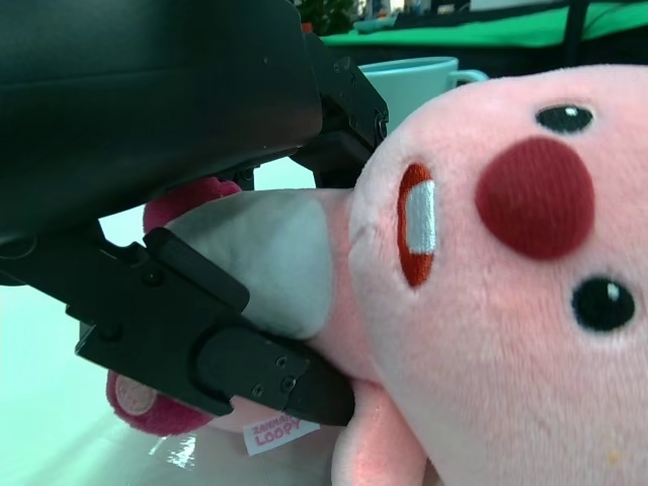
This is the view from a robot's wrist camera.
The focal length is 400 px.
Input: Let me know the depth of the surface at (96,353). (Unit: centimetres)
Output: 7.5
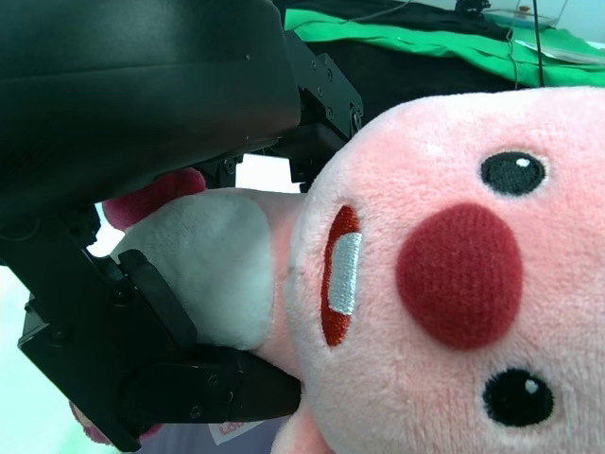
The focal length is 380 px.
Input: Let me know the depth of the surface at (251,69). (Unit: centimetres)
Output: 7.7
